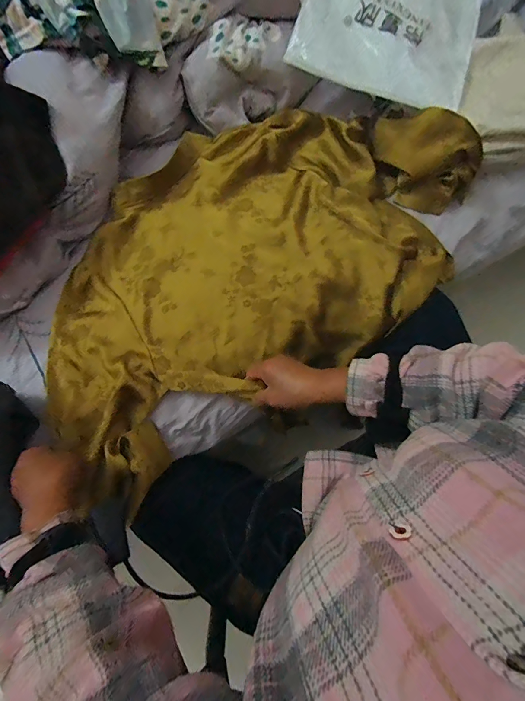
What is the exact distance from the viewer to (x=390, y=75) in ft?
1.83

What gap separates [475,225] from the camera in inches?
24.35

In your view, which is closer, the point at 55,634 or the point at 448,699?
the point at 448,699

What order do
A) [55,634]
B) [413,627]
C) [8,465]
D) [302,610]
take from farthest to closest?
[8,465] > [55,634] > [302,610] > [413,627]

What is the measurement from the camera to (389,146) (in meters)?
0.56

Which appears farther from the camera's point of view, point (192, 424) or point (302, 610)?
point (192, 424)

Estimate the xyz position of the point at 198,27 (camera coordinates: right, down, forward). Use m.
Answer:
(-0.099, -0.490, 0.516)

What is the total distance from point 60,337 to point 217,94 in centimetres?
47.3

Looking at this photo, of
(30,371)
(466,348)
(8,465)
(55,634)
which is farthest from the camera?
(30,371)

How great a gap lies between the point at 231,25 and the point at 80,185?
1.124ft

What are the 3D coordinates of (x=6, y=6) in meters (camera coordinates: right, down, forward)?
(-0.352, -0.471, 0.464)

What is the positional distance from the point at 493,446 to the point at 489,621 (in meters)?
0.14

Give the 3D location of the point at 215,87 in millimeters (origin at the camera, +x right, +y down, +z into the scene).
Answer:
(-78, -430, 554)

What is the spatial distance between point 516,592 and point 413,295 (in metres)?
0.47

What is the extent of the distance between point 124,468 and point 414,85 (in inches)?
29.75

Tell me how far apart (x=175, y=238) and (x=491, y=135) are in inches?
21.12

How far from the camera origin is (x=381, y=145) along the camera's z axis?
0.56 metres

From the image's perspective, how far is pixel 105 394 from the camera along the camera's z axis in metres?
0.51

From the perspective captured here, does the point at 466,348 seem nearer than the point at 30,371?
Yes

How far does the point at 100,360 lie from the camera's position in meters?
0.52

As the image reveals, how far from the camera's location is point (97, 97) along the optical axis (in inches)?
20.49

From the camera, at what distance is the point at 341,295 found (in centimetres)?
57.0

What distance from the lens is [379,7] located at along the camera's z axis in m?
0.56
